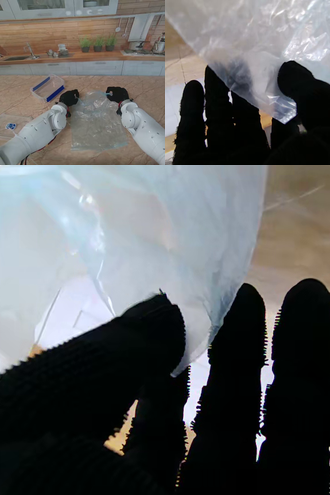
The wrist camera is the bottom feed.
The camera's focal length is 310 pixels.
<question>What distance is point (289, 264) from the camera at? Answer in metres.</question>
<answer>0.116 m.</answer>
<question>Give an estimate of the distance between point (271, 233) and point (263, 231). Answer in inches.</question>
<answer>0.1 in.</answer>
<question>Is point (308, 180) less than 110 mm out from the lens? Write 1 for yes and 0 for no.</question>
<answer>1</answer>
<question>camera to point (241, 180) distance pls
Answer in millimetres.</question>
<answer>85 mm.</answer>
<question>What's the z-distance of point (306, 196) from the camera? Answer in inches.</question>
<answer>3.0 in.</answer>
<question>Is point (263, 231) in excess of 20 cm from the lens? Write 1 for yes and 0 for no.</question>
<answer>0</answer>
